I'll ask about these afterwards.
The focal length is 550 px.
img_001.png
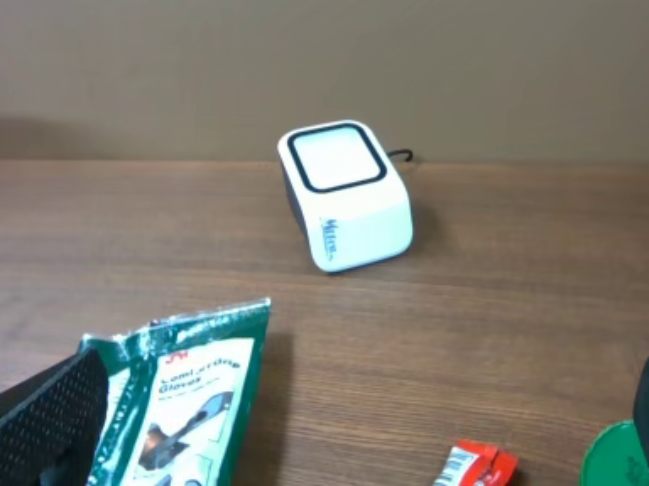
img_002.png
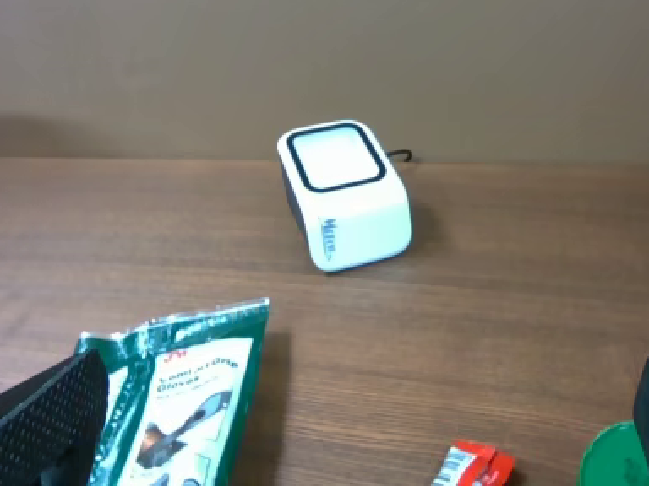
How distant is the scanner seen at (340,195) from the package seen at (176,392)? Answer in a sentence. The distance of the package seen at (176,392) from the scanner seen at (340,195) is about 19.2 cm.
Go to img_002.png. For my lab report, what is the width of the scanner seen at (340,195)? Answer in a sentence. The breadth of the scanner seen at (340,195) is about 9.3 cm.
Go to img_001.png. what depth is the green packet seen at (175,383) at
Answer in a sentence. The green packet seen at (175,383) appears at a camera distance of 32.1 cm.
